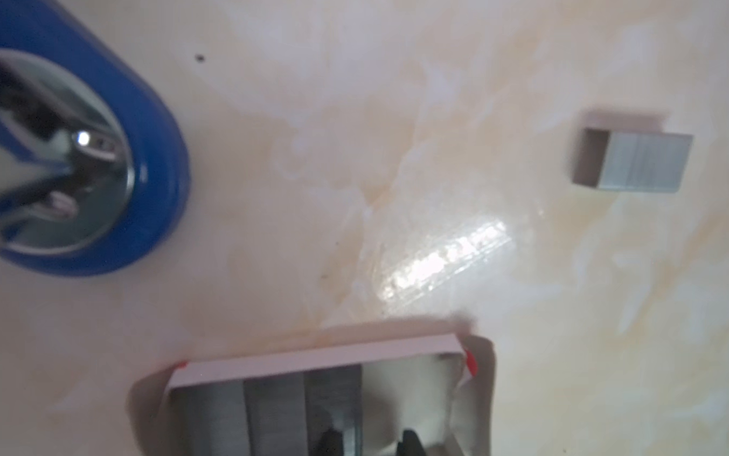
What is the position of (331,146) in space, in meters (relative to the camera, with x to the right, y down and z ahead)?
(-0.007, -0.016, 0.075)

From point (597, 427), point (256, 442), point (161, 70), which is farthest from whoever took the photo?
point (597, 427)

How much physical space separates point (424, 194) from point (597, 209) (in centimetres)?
4.8

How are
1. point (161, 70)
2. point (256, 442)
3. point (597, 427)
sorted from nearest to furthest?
point (161, 70)
point (256, 442)
point (597, 427)

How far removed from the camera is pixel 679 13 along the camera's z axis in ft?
0.275

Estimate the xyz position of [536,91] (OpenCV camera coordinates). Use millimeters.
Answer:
(38, -28, 82)

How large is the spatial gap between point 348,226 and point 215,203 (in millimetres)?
28

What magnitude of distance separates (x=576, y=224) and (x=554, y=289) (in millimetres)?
17

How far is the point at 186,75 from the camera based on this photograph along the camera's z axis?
2.63 inches

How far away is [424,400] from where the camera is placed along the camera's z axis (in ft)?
0.311

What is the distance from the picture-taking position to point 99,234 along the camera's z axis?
0.202 ft

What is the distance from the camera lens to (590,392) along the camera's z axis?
0.112 metres

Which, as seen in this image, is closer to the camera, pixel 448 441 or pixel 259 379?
pixel 259 379

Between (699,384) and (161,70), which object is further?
(699,384)

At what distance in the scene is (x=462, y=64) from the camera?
76 millimetres

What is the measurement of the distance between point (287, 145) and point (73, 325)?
56 mm

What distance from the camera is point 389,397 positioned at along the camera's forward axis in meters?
0.092

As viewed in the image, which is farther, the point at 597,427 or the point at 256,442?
the point at 597,427

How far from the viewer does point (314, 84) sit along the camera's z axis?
0.072 meters

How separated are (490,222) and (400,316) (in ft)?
0.101

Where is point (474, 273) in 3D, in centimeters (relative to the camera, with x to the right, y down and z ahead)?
(2.8, 1.1, 9.1)

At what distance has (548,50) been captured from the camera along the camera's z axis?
80 mm

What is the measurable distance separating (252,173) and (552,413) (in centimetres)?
11.0
